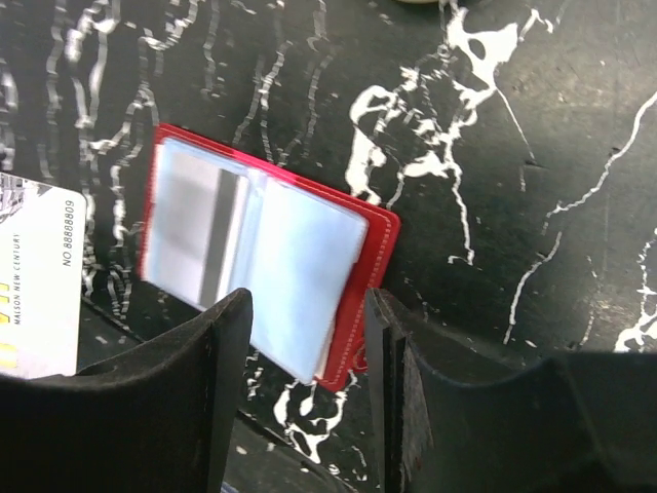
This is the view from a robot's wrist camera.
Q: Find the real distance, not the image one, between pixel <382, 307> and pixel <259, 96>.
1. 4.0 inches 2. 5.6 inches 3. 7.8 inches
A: 2
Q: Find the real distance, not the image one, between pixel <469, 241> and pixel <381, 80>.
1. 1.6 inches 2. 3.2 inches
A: 2
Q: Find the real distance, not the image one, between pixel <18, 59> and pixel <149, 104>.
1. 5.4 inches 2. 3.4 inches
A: 1
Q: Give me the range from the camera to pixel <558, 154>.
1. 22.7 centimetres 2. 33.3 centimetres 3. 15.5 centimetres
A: 3
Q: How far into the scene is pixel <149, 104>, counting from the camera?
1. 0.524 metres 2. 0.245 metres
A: 2
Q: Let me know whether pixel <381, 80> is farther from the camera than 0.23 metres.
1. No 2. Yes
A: 1
